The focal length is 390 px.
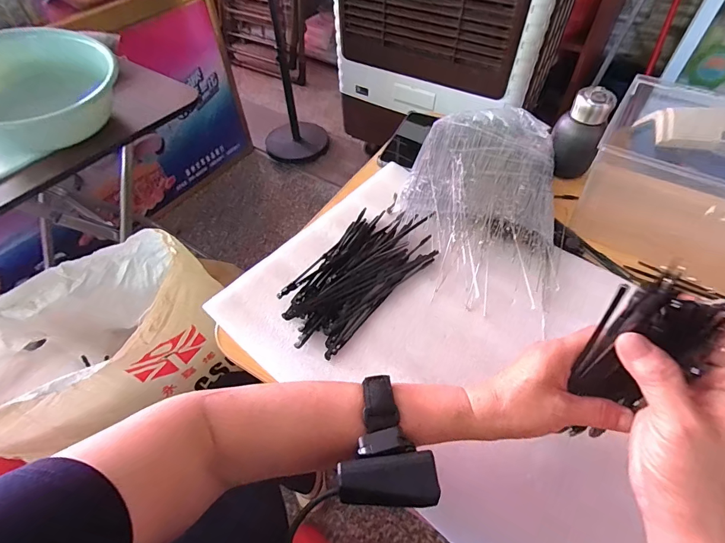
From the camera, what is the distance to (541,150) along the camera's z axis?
0.610 metres

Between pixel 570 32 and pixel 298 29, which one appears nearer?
pixel 570 32

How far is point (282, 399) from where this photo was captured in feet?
0.994

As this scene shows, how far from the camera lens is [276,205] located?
1.628m

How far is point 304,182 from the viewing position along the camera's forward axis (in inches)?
65.28

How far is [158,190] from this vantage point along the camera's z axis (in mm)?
1533

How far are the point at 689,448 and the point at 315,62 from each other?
238.0cm

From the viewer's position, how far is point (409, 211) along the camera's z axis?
0.547 metres

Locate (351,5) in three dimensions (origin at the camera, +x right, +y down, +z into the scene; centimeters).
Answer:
(-3.5, -85.2, 123.7)

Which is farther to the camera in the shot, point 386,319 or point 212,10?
point 212,10

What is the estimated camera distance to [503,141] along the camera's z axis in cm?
60.3

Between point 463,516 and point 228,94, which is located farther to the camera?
point 228,94

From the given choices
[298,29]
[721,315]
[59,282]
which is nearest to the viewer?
[721,315]

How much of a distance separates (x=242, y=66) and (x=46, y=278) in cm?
201.9

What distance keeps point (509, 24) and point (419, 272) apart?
923 millimetres

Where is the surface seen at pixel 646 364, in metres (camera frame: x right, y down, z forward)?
(0.173, 0.057, 0.234)

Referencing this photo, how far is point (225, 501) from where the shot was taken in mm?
491

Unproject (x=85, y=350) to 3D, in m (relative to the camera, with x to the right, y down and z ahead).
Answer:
(-0.554, 0.158, 0.771)

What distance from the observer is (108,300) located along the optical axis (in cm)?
73.5

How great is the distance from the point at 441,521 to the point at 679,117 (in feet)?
2.660

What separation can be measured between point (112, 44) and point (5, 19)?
41.8 centimetres

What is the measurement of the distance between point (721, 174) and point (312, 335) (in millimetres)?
843

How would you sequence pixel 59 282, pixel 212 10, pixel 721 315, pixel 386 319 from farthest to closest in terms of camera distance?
pixel 212 10 → pixel 59 282 → pixel 386 319 → pixel 721 315
